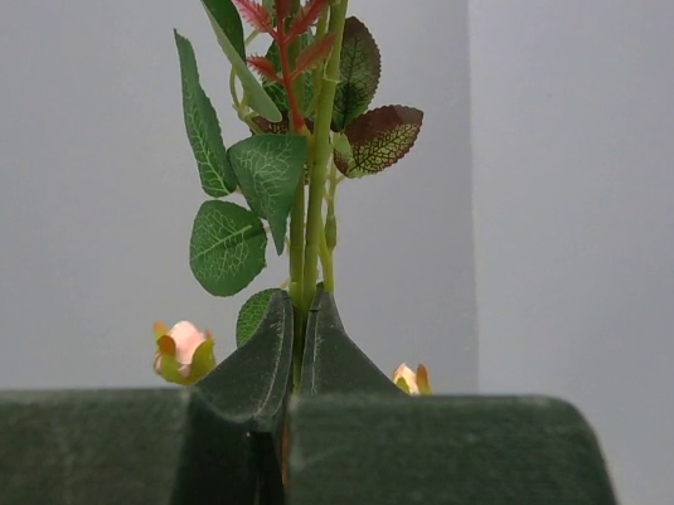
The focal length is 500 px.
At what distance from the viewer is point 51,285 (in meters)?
0.445

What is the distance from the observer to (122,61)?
44.7 cm

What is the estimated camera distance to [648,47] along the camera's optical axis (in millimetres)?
368

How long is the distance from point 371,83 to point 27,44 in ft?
1.381

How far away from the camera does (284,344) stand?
0.102 meters

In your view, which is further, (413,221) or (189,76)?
(413,221)

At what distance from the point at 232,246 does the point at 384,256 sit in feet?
1.399

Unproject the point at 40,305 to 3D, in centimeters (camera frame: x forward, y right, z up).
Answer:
(44.4, -27.1, -4.8)

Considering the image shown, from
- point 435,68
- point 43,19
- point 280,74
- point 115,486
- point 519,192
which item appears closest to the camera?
point 115,486

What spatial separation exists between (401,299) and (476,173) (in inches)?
6.69

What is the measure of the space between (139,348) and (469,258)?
1.249ft

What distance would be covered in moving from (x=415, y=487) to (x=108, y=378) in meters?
0.509

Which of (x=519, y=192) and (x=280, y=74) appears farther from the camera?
(x=519, y=192)

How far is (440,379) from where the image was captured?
0.609m

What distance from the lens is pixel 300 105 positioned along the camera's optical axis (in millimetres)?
134

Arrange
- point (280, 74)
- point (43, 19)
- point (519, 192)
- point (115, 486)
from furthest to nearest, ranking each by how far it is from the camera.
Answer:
point (519, 192)
point (43, 19)
point (280, 74)
point (115, 486)

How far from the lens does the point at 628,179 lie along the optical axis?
397mm

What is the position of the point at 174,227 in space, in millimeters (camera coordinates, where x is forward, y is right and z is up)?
(477, -158, 25)

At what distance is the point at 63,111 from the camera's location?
0.433 meters

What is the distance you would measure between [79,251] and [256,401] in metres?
0.440

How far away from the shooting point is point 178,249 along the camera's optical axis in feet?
1.577

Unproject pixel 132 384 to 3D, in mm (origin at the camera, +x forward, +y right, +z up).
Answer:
(482, -200, -130)
